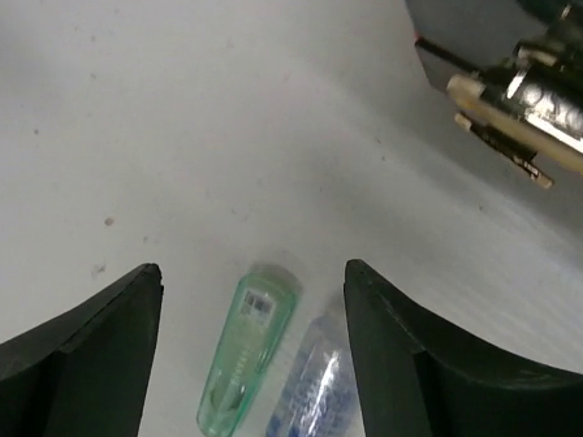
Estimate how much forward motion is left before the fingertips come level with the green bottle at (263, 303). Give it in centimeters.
3.5
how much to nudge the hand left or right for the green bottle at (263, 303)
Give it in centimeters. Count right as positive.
+0.2
